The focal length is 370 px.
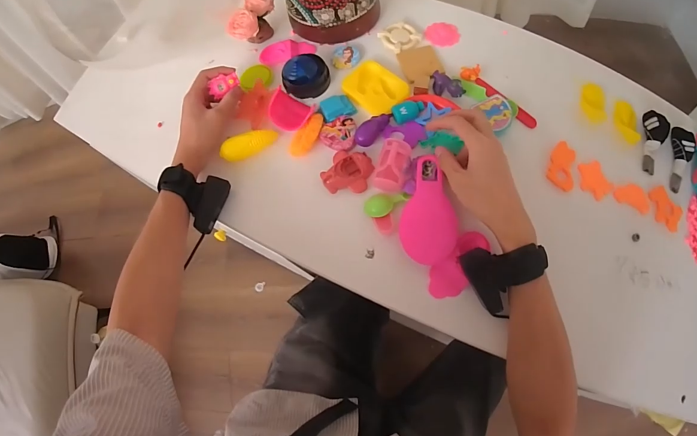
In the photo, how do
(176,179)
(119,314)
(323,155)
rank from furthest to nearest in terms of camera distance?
(323,155)
(176,179)
(119,314)

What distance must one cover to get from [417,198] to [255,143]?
0.217 meters

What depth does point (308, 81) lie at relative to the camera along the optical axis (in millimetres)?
473

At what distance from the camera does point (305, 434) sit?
41.0cm

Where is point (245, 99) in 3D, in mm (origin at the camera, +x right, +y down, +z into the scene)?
(-144, -167, 486)

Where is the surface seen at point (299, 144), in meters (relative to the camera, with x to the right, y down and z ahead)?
(-0.062, -0.093, 0.460)

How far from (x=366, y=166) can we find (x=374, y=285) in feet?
0.462

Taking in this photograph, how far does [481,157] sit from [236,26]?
1.307 ft

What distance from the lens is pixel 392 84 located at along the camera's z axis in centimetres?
47.4

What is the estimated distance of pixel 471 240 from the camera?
40.2 cm

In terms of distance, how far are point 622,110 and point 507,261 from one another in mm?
321

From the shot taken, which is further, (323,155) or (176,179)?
(323,155)

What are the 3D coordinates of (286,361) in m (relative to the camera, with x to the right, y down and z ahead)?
(-0.093, 0.223, 0.536)

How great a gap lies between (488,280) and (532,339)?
0.262 ft

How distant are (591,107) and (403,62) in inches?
11.33

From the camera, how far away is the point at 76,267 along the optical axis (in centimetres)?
110.2

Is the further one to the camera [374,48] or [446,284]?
[374,48]

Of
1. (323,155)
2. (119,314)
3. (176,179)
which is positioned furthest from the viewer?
(323,155)

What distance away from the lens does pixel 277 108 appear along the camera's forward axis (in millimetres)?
465

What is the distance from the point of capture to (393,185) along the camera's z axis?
42.7cm

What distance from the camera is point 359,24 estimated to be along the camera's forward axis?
497 millimetres

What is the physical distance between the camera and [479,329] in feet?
1.263

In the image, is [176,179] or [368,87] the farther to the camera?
[368,87]
